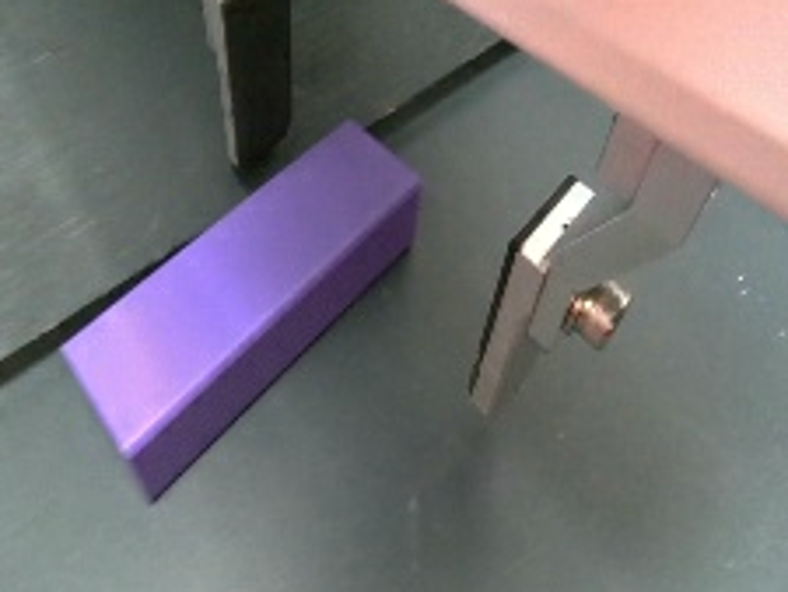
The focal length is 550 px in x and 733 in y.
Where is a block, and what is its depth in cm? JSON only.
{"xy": [187, 352], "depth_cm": 13.4}
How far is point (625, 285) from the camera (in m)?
0.171
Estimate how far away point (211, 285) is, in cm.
14.4
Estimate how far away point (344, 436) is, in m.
0.147
